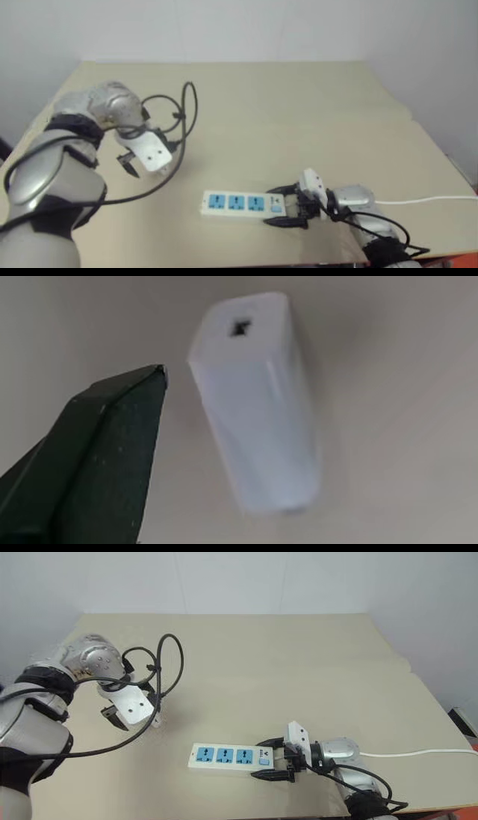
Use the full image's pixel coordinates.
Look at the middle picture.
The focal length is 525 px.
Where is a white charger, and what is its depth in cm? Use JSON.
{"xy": [255, 419], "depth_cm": 11.1}
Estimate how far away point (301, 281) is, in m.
0.133
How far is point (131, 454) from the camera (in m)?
0.083
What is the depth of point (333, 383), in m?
0.146
